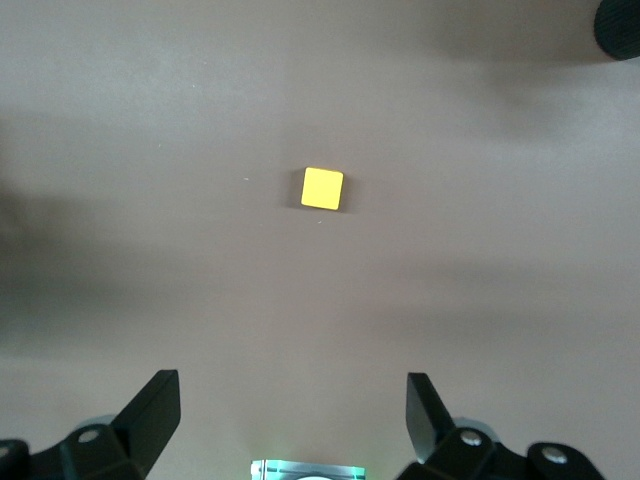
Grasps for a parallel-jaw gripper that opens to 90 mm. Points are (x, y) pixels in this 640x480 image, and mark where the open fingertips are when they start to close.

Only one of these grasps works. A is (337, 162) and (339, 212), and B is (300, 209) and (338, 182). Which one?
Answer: A

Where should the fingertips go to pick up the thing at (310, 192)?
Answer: [[297, 183], [346, 191]]

